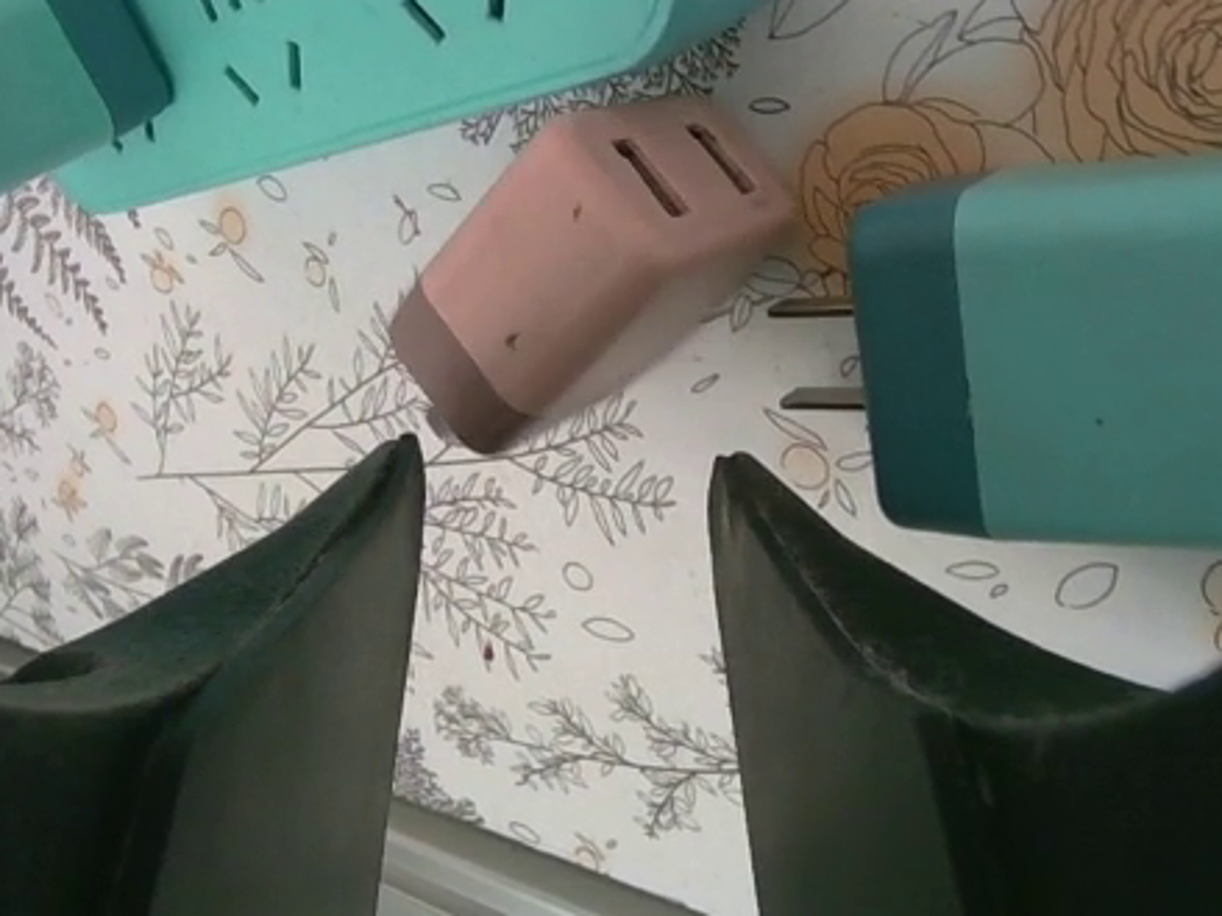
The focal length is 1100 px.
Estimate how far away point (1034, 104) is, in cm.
13.6
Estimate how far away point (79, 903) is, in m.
0.055
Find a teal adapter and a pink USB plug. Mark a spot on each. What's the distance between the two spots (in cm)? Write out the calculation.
Teal adapter: at (1089, 338), depth ≈ 11.4 cm
Pink USB plug: at (633, 215), depth ≈ 12.9 cm
Gap across the image ≈ 4.9 cm
Depth gap = 12.9 - 11.4 = 1.5 cm
Distance = √(gap across the image² + depth gap²) = √(4.9² + 1.5²) = 5.1 cm
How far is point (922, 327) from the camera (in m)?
0.124
